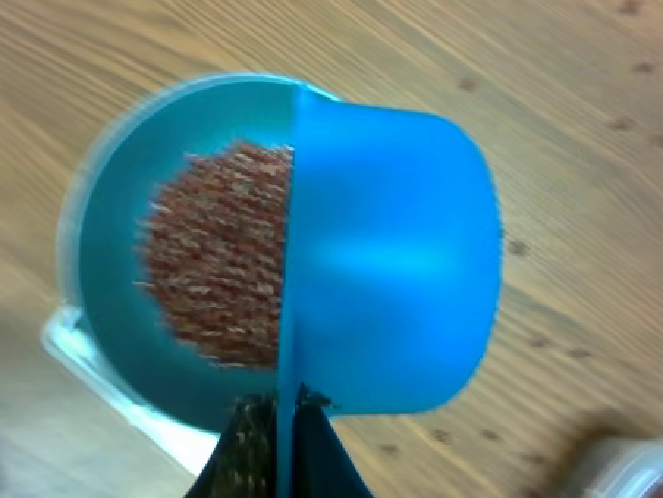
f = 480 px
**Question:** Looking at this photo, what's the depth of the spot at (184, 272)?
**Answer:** ~10.3 inches

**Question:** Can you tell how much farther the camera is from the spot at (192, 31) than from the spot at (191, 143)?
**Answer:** ~2.6 inches

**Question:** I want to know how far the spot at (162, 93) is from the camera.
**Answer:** ~12.4 inches

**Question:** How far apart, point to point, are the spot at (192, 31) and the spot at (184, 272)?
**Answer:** ~6.8 inches

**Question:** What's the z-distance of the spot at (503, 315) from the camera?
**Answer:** ~12.8 inches

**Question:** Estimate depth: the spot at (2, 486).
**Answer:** ~11.9 inches

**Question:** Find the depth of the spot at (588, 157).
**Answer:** ~13.1 inches

